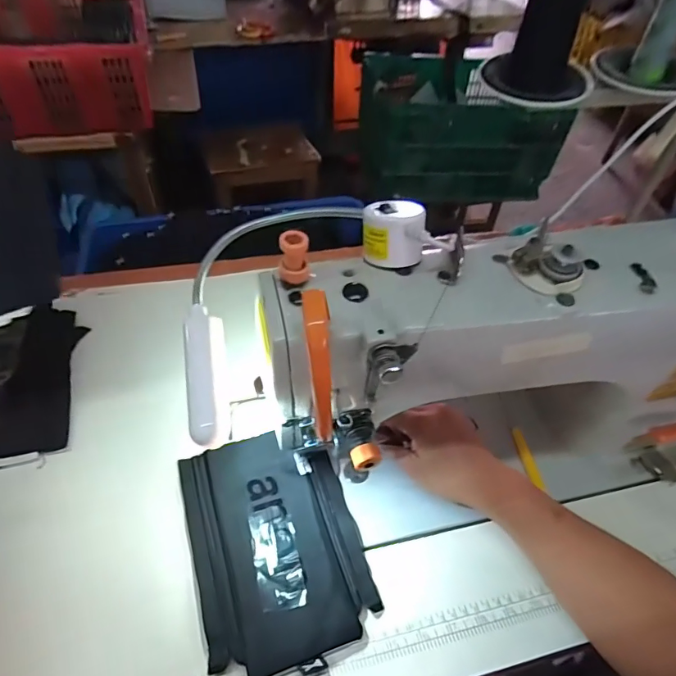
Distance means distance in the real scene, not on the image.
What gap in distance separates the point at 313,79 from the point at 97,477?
1692 mm

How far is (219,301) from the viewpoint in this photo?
17.89 inches

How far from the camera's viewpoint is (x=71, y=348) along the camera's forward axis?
1.708 ft

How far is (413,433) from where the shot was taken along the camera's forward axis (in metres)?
0.411

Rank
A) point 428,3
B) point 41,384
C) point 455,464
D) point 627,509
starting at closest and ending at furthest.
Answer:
1. point 455,464
2. point 41,384
3. point 627,509
4. point 428,3

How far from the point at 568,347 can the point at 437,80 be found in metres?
1.657

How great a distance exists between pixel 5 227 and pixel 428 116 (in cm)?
124.5

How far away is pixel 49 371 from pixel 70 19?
115.1 cm

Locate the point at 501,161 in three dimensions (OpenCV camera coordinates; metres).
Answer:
(0.522, -0.552, 1.493)

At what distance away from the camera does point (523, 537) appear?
14.82 inches

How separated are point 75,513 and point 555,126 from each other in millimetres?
1534

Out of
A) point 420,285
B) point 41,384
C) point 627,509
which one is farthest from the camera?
point 627,509

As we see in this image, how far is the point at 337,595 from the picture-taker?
356 millimetres

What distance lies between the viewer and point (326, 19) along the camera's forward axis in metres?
1.482

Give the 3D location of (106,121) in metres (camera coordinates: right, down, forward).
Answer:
(-0.463, -0.431, 0.981)

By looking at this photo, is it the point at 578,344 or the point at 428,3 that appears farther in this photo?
the point at 428,3

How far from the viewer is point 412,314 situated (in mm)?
280

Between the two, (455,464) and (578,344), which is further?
(455,464)

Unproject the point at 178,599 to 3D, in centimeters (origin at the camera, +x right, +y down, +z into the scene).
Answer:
(-13.3, 22.0, 37.4)

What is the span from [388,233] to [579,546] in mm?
289

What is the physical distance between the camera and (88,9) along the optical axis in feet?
3.594

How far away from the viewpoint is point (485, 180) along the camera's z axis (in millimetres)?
1525
